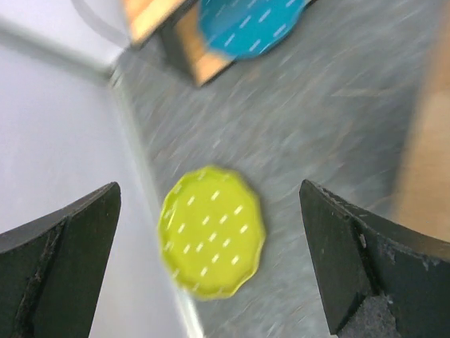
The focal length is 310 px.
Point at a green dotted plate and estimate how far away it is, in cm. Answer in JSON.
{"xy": [211, 233], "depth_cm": 49.1}
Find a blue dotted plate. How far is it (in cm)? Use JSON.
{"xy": [252, 5], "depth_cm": 49.5}
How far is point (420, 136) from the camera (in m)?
0.173
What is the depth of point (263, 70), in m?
0.494
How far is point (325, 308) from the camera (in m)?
0.117
